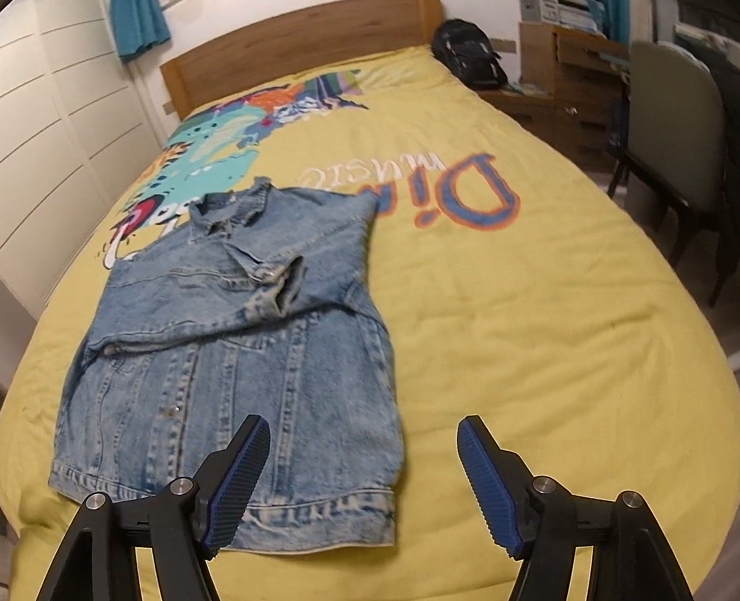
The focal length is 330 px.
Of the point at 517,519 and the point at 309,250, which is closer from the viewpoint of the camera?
the point at 517,519

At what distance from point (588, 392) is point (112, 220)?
4.101ft

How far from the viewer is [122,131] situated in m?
1.270

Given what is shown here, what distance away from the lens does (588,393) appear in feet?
0.776

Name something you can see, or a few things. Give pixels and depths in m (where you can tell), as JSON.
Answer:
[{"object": "black backpack", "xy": [470, 54]}, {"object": "chair", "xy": [673, 146]}, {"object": "bed cover", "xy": [531, 315], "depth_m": 0.301}, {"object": "wooden desk", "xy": [572, 78]}, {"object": "wooden headboard", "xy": [293, 41]}]

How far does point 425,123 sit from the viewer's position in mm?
750

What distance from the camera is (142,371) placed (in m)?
0.339

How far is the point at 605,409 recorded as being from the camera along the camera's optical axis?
22.1 cm

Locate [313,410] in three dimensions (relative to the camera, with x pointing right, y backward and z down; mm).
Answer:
(-50, -272, 96)

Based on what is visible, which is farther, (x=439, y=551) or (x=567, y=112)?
(x=567, y=112)

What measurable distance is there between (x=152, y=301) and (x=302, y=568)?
0.416 meters

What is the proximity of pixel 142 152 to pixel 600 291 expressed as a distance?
2.208m

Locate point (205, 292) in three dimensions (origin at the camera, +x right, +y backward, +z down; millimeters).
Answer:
(-223, -404, -15)

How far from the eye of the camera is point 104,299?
1.502 feet

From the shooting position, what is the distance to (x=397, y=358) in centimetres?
29.8

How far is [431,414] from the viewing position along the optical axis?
258mm

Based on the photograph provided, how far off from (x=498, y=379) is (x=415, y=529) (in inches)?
5.75

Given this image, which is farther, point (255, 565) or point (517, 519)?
point (255, 565)
